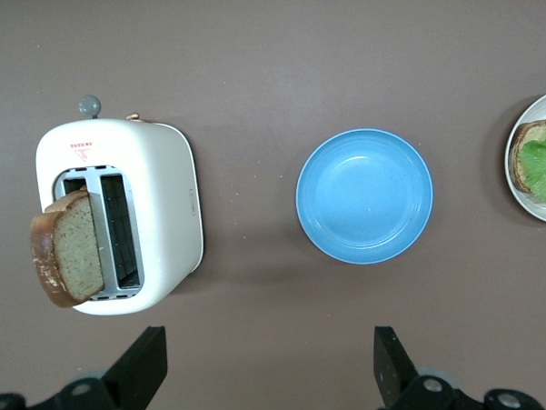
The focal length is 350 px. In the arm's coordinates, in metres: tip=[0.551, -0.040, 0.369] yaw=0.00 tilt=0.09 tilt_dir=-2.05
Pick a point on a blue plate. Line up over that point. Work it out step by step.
Blue plate: pixel (364, 186)
Spot straight below the gripper: (296, 203)
Gap right in the image ≈ 0.102 m
Gap up in the image ≈ 0.020 m
Image right, in the arm's axes = (cos(yaw), sin(yaw)) = (cos(0.00), sin(0.00)) = (1.000, 0.000)
Image up, in the arm's axes = (-sin(yaw), cos(yaw)) = (0.000, 1.000)
Move = gap right * image right + gap up * image up = 0.102 * (1.000, 0.000) + 0.020 * (0.000, 1.000) = (0.102, 0.020) m
New position = tip + move = (0.551, -0.040) + (0.102, 0.020) = (0.653, -0.020) m
Distance to move = sqrt(0.102^2 + 0.020^2) = 0.104 m
Lined up before the move (within 0.02 m)? 0.104 >= 0.02, so no
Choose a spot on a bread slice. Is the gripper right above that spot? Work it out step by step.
Bread slice: pixel (64, 241)
Spot straight below the gripper: (296, 203)
Gap right in the image ≈ -0.216 m
Gap up in the image ≈ -0.002 m
Image right, in the arm's axes = (cos(yaw), sin(yaw)) = (cos(0.00), sin(0.00)) = (1.000, 0.000)
Image up, in the arm's axes = (-sin(yaw), cos(yaw)) = (0.000, 1.000)
Move = gap right * image right + gap up * image up = -0.216 * (1.000, 0.000) + (-0.002) * (0.000, 1.000) = (-0.216, -0.002) m
New position = tip + move = (0.551, -0.040) + (-0.216, -0.002) = (0.335, -0.042) m
Distance to move = sqrt((-0.216)^2 + (-0.002)^2) = 0.216 m
Lined up (within 0.02 m)? 0.216 >= 0.02, so no
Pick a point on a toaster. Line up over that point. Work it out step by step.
Toaster: pixel (132, 162)
Spot straight below the gripper: (296, 203)
Gap right in the image ≈ -0.171 m
Gap up in the image ≈ 0.070 m
Image right, in the arm's axes = (cos(yaw), sin(yaw)) = (cos(0.00), sin(0.00)) = (1.000, 0.000)
Image up, in the arm's axes = (-sin(yaw), cos(yaw)) = (0.000, 1.000)
Move = gap right * image right + gap up * image up = -0.171 * (1.000, 0.000) + 0.070 * (0.000, 1.000) = (-0.171, 0.070) m
New position = tip + move = (0.551, -0.040) + (-0.171, 0.070) = (0.380, 0.030) m
Distance to move = sqrt((-0.171)^2 + 0.070^2) = 0.185 m
Lined up before the move (within 0.02 m)? 0.185 >= 0.02, so no
